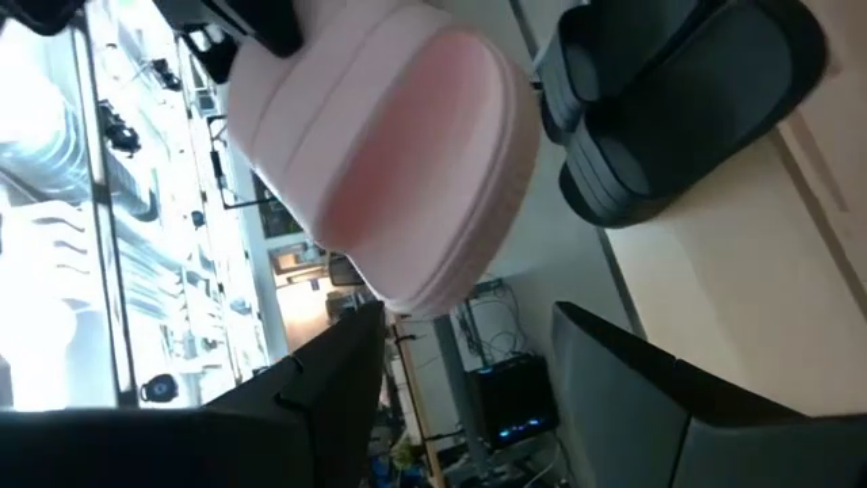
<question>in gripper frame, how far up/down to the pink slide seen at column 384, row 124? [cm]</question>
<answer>up: 4.5cm</answer>
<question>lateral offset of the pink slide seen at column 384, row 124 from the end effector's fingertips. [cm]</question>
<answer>left: 2.7cm</answer>
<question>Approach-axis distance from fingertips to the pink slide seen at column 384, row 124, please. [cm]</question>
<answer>5.0cm</answer>
